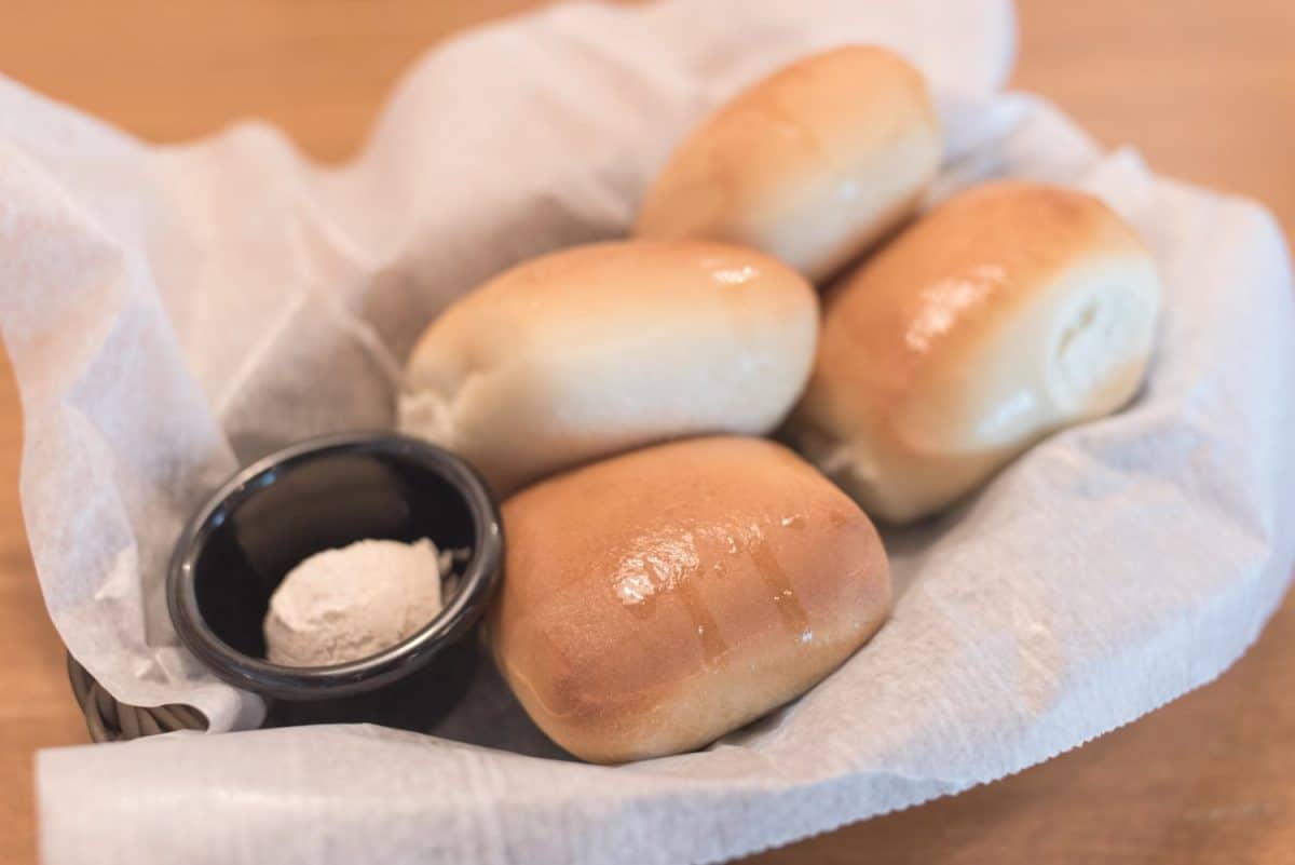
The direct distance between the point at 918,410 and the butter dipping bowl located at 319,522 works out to 0.124 m.
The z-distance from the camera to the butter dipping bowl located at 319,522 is 0.287 m.
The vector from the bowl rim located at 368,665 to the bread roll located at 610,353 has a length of 0.078 m.
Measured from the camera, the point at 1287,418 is 0.293 m away.
